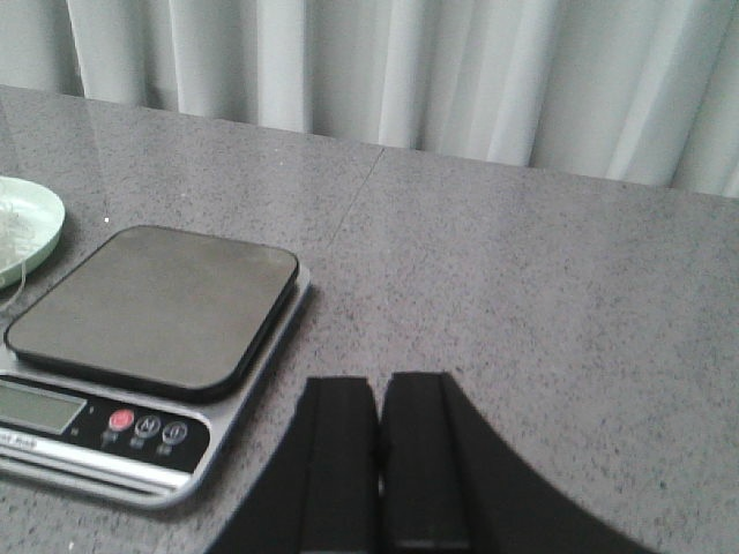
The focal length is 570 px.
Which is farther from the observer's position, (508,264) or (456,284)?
(508,264)

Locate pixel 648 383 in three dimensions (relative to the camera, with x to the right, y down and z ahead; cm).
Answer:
(18.3, 7.8, 37.3)

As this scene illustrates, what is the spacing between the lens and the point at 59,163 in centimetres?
58.2

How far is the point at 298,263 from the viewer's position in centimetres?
39.5

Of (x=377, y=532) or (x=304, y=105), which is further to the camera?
(x=304, y=105)

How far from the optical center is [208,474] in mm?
293

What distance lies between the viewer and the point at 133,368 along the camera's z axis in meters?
0.304

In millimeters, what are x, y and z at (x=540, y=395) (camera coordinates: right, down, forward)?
(109, 82, 357)

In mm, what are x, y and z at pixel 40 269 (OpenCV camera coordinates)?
(-243, 4, 429)

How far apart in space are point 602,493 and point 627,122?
45.7cm

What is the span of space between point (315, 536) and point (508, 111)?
62.7cm

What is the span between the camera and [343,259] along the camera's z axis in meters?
0.471

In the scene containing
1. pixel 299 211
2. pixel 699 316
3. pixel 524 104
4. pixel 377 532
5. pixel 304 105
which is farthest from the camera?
pixel 304 105

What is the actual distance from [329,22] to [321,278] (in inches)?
13.94

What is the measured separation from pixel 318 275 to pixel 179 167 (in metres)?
0.239

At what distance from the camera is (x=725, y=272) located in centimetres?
49.4

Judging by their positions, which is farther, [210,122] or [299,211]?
[210,122]

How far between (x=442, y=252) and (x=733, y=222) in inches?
12.52

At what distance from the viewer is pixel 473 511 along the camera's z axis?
7.2cm

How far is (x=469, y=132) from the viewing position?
68.1 centimetres

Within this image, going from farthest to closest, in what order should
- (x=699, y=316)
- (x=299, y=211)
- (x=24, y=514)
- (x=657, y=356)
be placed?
1. (x=299, y=211)
2. (x=699, y=316)
3. (x=657, y=356)
4. (x=24, y=514)

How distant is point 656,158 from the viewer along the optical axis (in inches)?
25.00

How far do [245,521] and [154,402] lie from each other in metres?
0.255
